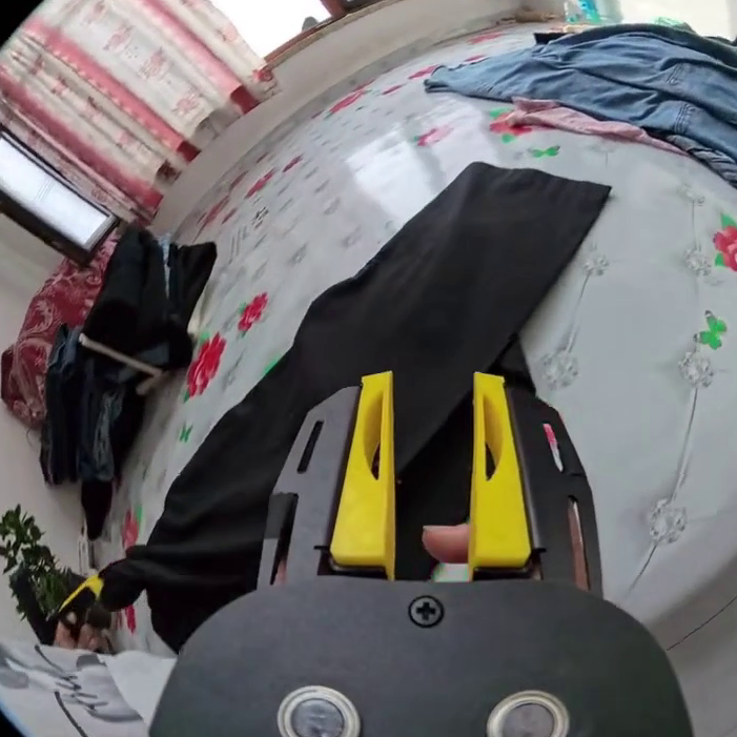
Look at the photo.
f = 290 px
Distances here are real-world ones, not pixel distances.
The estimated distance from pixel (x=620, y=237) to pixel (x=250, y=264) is 668 millimetres.
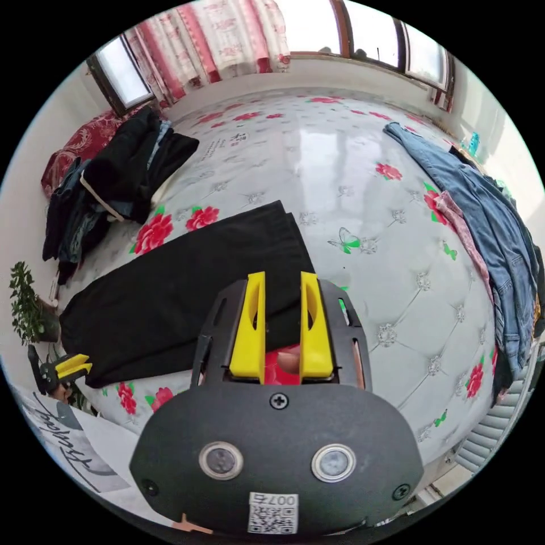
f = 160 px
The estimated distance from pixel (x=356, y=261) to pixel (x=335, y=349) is 196 millimetres.
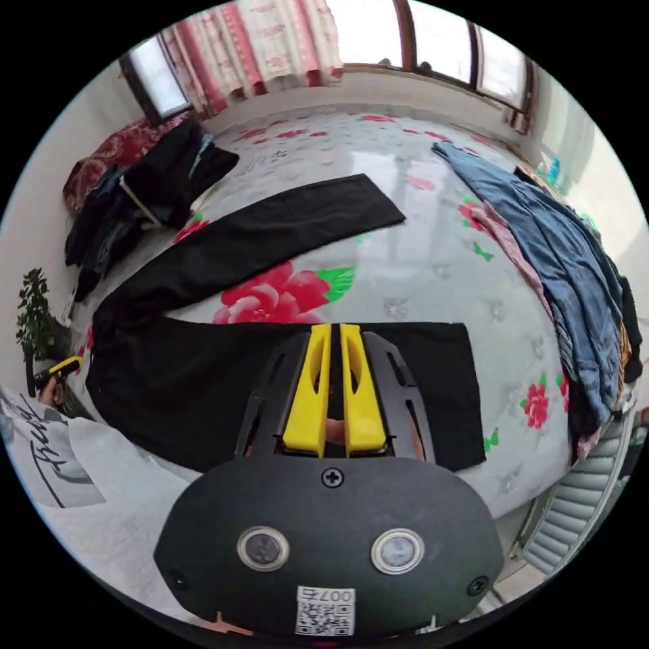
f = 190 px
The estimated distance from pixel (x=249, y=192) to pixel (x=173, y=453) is 616 millimetres.
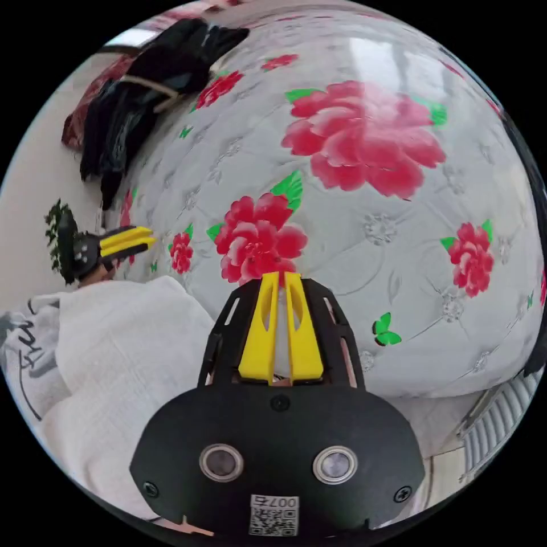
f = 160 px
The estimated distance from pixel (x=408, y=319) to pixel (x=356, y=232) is 100 millimetres.
